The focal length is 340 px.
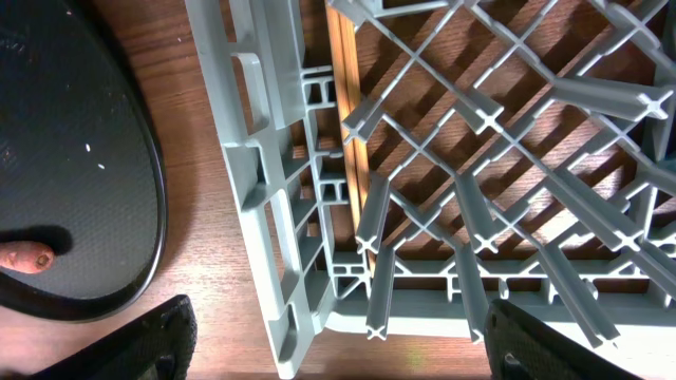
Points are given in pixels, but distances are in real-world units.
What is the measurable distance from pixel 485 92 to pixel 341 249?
15.2cm

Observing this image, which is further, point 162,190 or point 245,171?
point 162,190

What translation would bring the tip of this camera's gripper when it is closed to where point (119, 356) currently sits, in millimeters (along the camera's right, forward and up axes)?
(-40, -31, 3)

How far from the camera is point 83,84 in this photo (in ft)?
0.883

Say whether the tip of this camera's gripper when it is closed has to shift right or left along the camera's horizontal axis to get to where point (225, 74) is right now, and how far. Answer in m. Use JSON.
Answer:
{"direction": "left", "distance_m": 0.045}

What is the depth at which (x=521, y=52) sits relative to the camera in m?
0.186

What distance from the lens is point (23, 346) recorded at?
1.399 feet

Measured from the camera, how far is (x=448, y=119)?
22.3 cm

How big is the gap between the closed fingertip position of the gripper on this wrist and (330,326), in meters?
0.187

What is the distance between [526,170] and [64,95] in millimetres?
355

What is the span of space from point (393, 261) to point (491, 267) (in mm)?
72

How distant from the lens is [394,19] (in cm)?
20.6

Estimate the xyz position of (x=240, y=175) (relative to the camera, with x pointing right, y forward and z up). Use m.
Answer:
(-0.044, 0.159, 0.006)

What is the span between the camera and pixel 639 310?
22.7 cm

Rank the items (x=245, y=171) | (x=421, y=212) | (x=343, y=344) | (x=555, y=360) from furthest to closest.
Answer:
(x=343, y=344) → (x=421, y=212) → (x=245, y=171) → (x=555, y=360)

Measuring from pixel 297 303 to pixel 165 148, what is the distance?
17.0cm

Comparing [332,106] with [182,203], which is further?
[182,203]

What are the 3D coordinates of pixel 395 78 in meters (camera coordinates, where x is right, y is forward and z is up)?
(0.036, 0.201, 0.065)

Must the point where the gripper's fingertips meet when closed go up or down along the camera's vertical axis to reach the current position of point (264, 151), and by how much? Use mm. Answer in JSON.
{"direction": "up", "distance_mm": 54}

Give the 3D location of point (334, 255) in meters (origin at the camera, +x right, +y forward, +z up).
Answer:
(0.000, 0.269, -0.052)

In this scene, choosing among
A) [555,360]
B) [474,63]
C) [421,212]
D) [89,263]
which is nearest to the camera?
[555,360]

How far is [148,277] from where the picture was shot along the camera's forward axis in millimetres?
312

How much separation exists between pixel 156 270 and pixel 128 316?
0.084 m

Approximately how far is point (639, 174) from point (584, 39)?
0.086 metres

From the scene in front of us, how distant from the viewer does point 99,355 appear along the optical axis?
0.061 m

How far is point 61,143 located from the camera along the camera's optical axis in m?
0.295

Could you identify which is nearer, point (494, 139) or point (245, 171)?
point (245, 171)
